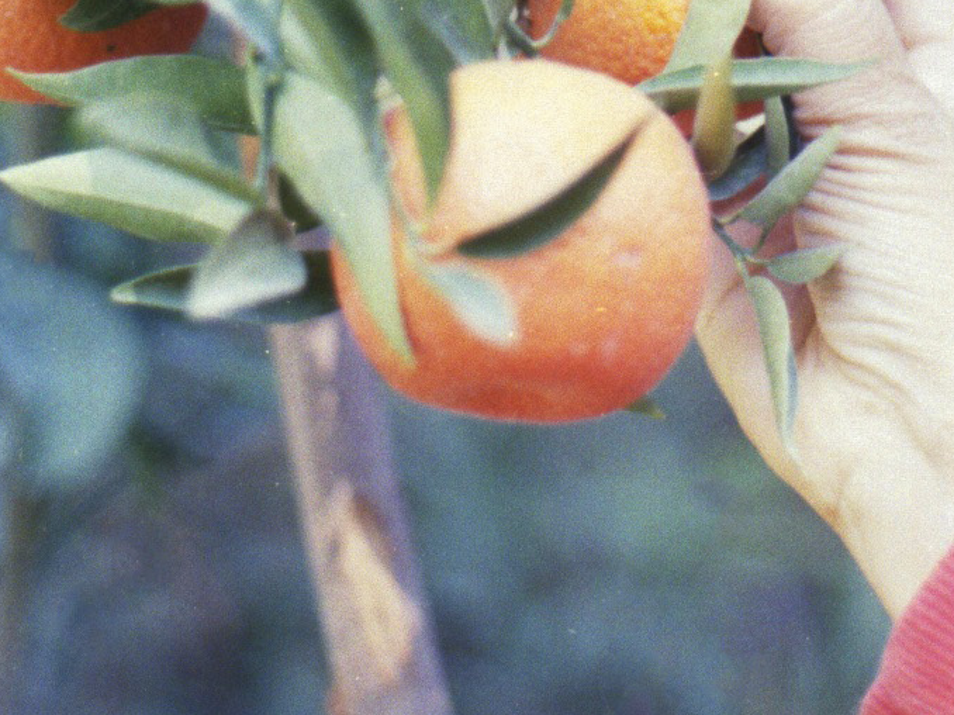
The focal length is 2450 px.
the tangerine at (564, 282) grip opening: 7 cm.
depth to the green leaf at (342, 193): 43 cm.
